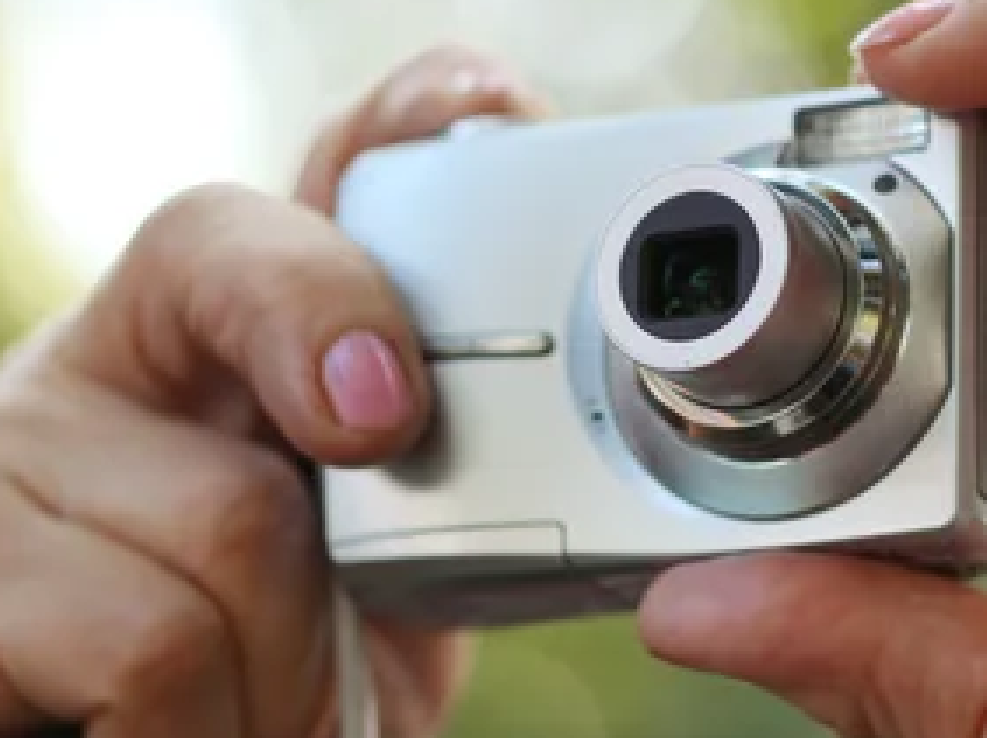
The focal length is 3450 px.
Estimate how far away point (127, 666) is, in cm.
46.5
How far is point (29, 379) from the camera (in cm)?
49.7
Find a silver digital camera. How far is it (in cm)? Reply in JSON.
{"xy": [687, 351], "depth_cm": 41.3}
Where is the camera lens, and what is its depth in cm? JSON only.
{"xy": [722, 285], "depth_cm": 42.2}
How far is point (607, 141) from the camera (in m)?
0.462
